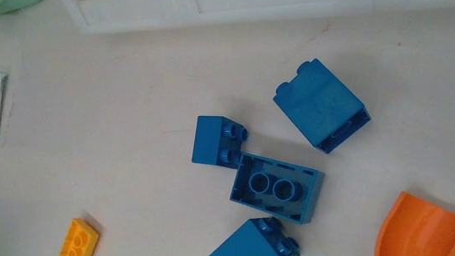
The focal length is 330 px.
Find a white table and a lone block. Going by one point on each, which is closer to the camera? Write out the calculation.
White table: pixel (134, 76), depth ≈ 30.1 cm
Lone block: pixel (321, 105), depth ≈ 17.6 cm
Comparison: 17.6 < 30.1
Answer: lone block
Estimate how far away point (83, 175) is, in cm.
33.1
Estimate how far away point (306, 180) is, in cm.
19.5
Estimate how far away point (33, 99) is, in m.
0.40
